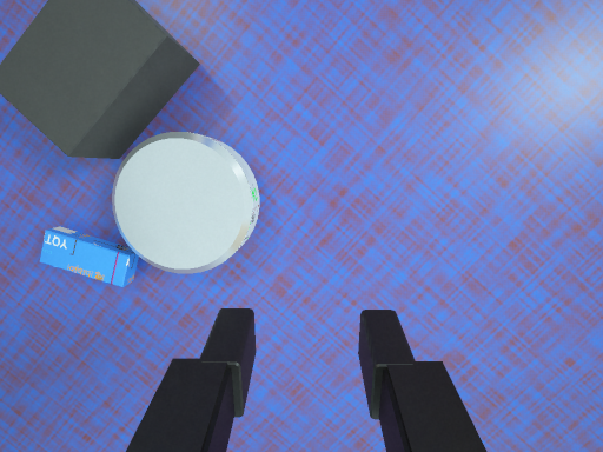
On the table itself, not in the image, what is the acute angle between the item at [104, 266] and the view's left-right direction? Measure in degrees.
around 17°
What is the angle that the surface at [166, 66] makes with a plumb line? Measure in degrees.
around 0°
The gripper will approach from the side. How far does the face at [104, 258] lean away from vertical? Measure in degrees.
around 90°
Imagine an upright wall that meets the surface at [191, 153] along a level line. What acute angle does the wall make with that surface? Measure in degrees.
around 90°
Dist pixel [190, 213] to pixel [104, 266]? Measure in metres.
around 0.079 metres
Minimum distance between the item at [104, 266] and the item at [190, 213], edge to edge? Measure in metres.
around 0.013 metres
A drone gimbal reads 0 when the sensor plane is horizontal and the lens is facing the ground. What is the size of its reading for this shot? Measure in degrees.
around 9°
